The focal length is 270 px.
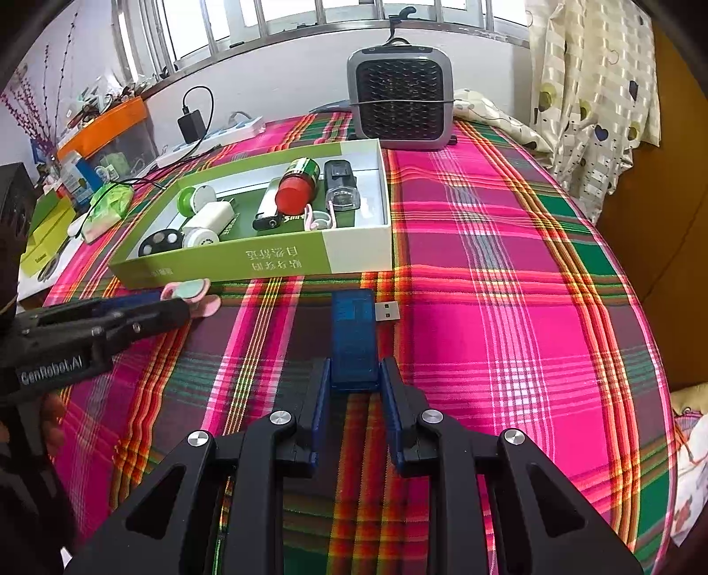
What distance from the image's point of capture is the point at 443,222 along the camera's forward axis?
0.190m

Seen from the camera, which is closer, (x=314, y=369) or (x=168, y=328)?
(x=314, y=369)

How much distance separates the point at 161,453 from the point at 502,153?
440mm

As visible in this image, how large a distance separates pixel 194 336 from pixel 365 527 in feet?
0.480

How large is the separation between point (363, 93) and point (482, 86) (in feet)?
1.648

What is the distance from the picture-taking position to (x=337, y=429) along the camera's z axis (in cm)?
11.2

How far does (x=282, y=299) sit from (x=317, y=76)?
614mm

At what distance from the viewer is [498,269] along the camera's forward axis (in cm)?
15.7

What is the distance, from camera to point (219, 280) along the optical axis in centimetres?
17.6

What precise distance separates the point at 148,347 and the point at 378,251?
171mm

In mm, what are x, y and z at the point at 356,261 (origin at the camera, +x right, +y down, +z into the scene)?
(3, -21, 160)

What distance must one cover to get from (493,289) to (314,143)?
28.8 cm

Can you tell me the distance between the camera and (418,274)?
16.1cm

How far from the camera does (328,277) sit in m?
0.168

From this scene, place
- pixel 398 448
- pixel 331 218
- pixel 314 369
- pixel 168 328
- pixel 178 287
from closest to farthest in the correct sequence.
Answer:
pixel 398 448 → pixel 314 369 → pixel 168 328 → pixel 178 287 → pixel 331 218

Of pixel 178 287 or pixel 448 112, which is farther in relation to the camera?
pixel 448 112

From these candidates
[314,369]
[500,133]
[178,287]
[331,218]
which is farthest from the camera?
[500,133]

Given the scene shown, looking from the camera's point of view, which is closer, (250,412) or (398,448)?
(398,448)

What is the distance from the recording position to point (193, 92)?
46.6 cm

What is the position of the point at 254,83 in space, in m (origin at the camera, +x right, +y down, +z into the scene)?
(-0.238, -0.522, 0.482)

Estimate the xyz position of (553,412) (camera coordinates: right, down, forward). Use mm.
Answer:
(99, 56, 98)

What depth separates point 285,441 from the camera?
7.0cm

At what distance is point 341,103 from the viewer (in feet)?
1.404
